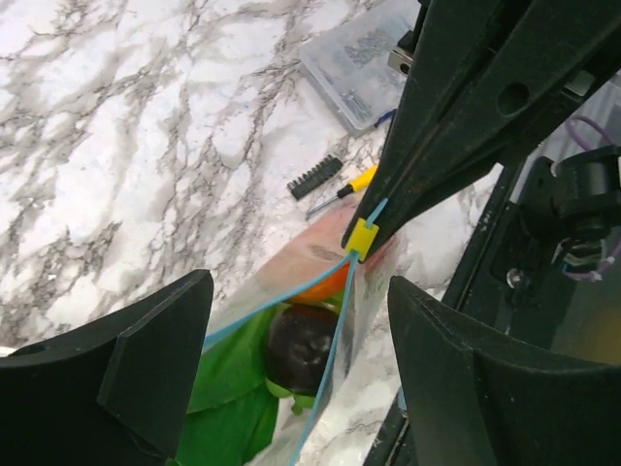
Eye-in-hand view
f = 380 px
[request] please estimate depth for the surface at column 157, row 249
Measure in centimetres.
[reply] 43.7 cm
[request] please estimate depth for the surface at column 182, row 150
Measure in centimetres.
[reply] 47.1 cm
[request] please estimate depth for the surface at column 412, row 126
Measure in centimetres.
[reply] 13.2 cm
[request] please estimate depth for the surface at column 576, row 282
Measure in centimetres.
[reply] 50.4 cm
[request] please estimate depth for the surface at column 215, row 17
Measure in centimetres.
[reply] 52.8 cm
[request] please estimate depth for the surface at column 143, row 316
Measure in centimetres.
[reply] 9.6 cm
